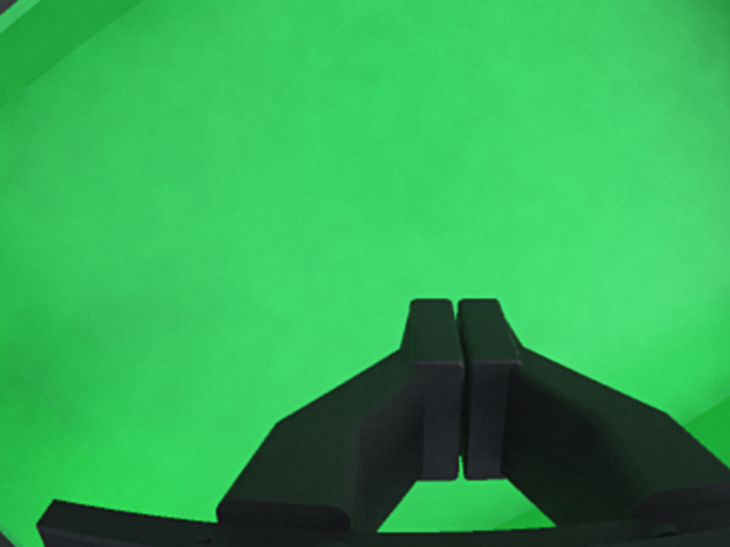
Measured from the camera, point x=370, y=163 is 18.1 cm away.
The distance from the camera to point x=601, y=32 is 16.7 cm.
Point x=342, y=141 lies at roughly 17.8 cm from the camera.
